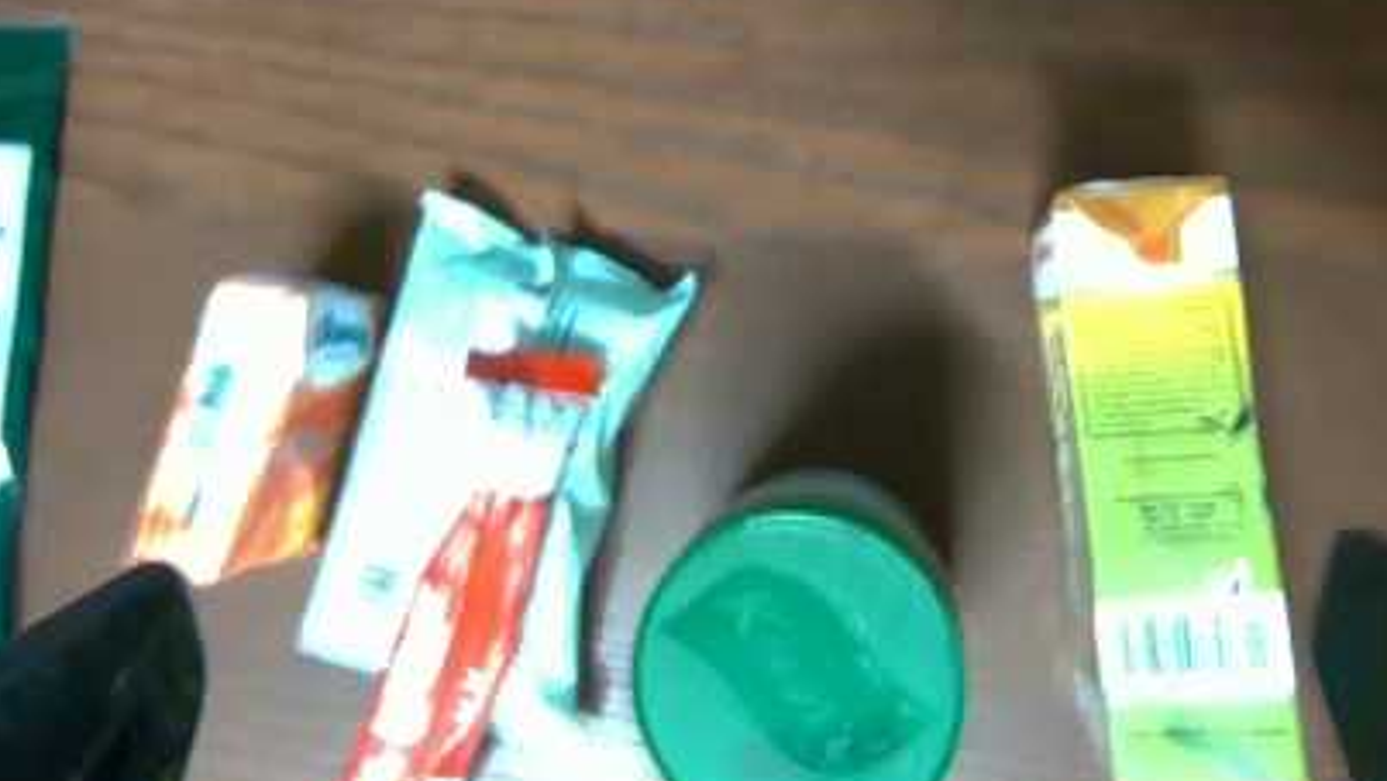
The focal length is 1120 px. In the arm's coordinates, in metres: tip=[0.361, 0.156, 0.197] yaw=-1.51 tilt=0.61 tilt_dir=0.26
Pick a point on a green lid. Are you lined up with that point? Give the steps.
Green lid: at (800, 676)
Spot straight below the gripper: (821, 520)
Gap right in the picture ≈ -0.005 m
Gap up in the picture ≈ -0.029 m
Picture right, in the arm's axes = (cos(yaw), sin(yaw)) = (cos(-1.51), sin(-1.51)) = (0.061, -0.998)
Picture up, in the arm's axes = (-sin(yaw), cos(yaw)) = (0.998, 0.061)
Move = gap right × picture right + gap up × picture up = -0.005 × (0.061, -0.998) + (-0.029) × (0.998, 0.061) = (-0.029, 0.003) m
Goal = tip + move = (0.361, 0.156) + (-0.029, 0.003) = (0.332, 0.159) m
Length of the move = √((-0.029)² + 0.003²) = 0.029 m
Lined up (within 0.02 m)? 0.029 ≥ 0.02, so no
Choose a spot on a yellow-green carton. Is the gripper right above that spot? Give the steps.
Yellow-green carton: at (1154, 479)
Spot straight below the gripper: (821, 520)
Gap right in the picture ≈ 0.069 m
Gap up in the picture ≈ 0.007 m
Picture right, in the arm's axes = (cos(yaw), sin(yaw)) = (cos(-1.51), sin(-1.51)) = (0.061, -0.998)
Picture up, in the arm's axes = (-sin(yaw), cos(yaw)) = (0.998, 0.061)
Move = gap right × picture right + gap up × picture up = 0.069 × (0.061, -0.998) + 0.007 × (0.998, 0.061) = (0.011, -0.068) m
Goal = tip + move = (0.361, 0.156) + (0.011, -0.068) = (0.372, 0.088) m
Length of the move = √(0.011² + (-0.068)²) = 0.069 m
Lined up (within 0.02 m)? 0.069 ≥ 0.02, so no
